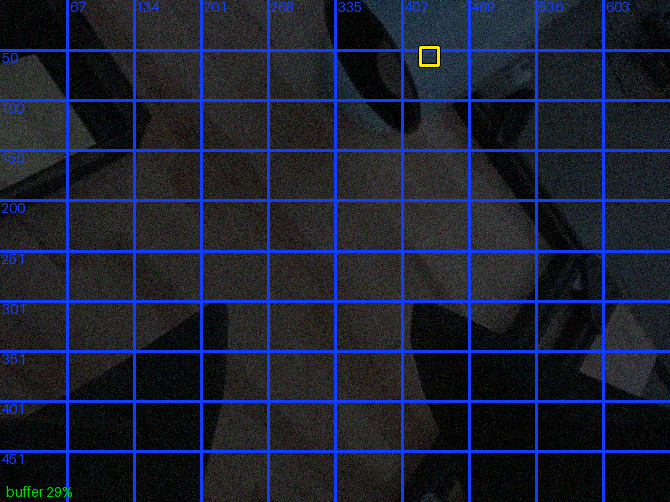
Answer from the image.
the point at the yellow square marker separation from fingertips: 8.4 inches.
